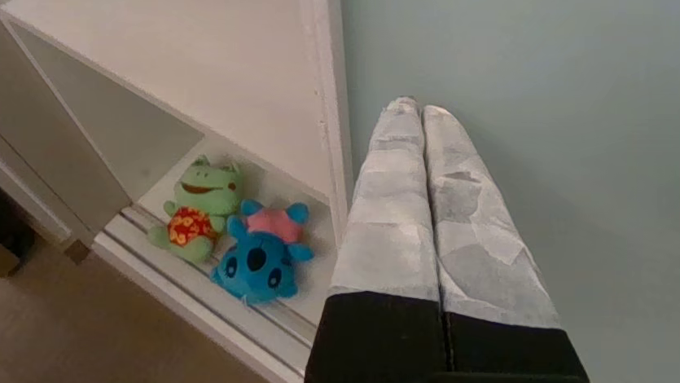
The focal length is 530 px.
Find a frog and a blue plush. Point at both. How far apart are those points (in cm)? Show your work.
Frog: at (208, 188), depth ≈ 92.0 cm
Blue plush: at (252, 274), depth ≈ 82.6 cm
Gap in the image plane ≈ 16.1 cm
Depth gap = 92.0 - 82.6 = 9.4 cm
Total distance = sqrt(gap in the image plane^2 + depth gap^2) = sqrt(16.1^2 + 9.4^2) = 18.6 cm
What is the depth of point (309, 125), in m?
0.524
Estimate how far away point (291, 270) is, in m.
0.866
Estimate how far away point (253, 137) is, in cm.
51.6
